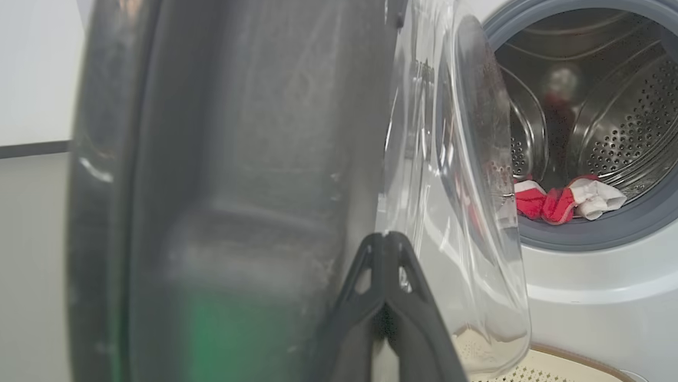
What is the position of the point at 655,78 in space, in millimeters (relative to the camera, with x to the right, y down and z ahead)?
(553, -201, 588)

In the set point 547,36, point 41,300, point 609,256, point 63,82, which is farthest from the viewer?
point 63,82

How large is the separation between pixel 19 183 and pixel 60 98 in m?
0.351

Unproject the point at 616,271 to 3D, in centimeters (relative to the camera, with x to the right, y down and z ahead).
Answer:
(38.5, 11.2, 46.8)

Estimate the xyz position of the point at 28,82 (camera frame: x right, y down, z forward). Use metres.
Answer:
(-1.113, -0.388, 1.452)

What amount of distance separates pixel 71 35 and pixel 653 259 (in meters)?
1.799

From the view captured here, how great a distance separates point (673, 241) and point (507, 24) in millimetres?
347

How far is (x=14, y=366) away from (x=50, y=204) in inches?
26.08

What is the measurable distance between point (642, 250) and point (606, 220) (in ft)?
0.197

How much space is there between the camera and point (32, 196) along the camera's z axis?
1.271 meters

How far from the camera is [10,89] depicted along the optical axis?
1.448 m

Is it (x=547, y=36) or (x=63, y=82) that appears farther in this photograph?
(x=63, y=82)

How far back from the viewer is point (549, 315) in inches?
20.64

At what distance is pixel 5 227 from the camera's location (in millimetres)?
1111

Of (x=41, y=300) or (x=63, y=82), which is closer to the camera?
(x=41, y=300)

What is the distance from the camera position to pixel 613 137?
2.221 ft

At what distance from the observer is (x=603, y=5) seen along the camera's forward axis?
366 millimetres

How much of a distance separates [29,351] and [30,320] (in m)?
0.094

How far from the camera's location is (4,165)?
1.472 metres

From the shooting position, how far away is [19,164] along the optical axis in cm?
148.5

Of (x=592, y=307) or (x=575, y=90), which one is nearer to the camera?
(x=592, y=307)

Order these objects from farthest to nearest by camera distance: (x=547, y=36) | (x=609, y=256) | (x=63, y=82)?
(x=63, y=82) > (x=547, y=36) > (x=609, y=256)

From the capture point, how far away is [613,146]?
0.682m
